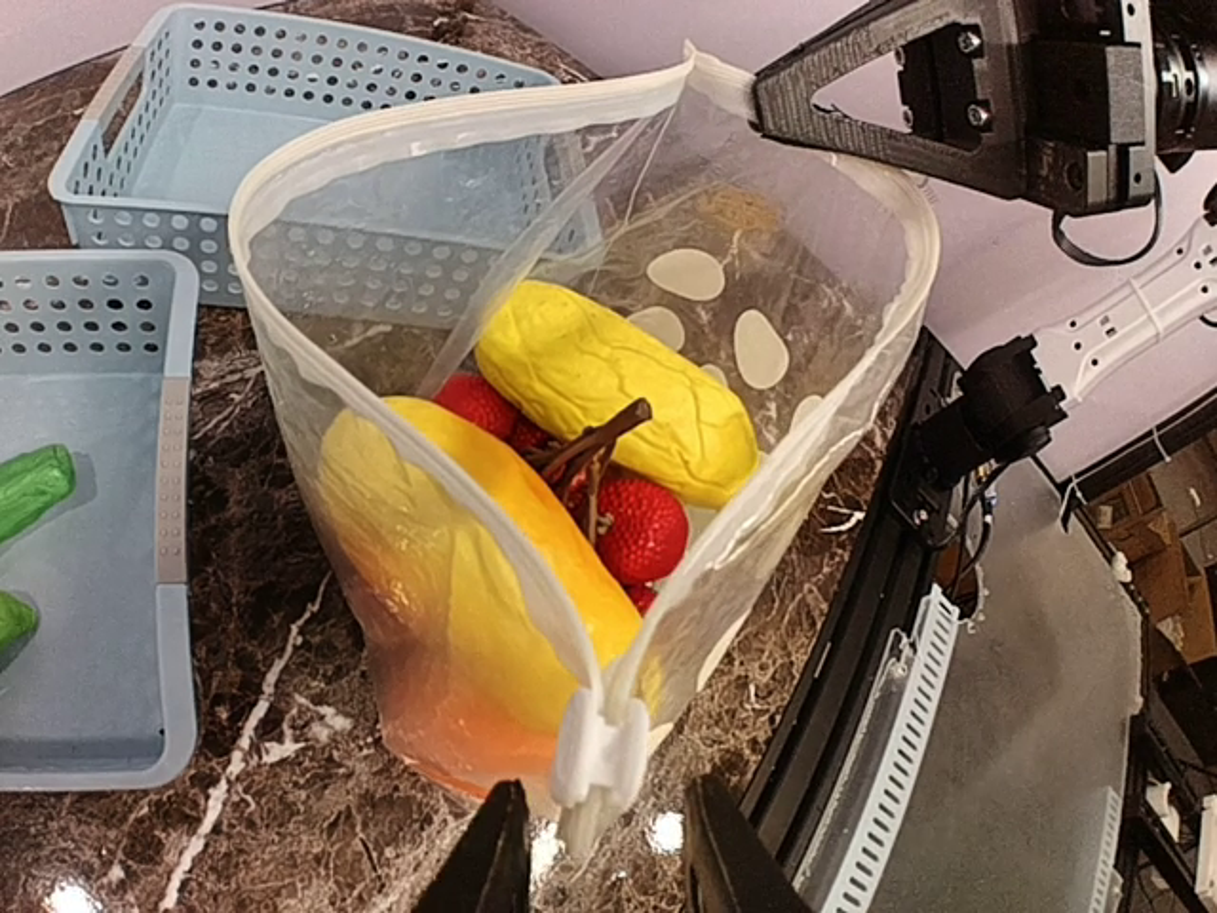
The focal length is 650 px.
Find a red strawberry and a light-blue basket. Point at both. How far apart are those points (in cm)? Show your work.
Red strawberry: at (639, 546), depth ≈ 22.5 cm
Light-blue basket: at (96, 322), depth ≈ 23.8 cm
Offset in the image plane ≈ 26.5 cm
Depth offset = 23.8 - 22.5 = 1.3 cm
Straight-line distance = √(offset in the image plane² + depth offset²) = √(26.5² + 1.3²) = 26.5 cm
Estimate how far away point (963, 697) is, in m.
0.43
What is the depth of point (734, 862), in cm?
6.6
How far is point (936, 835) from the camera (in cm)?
35.9
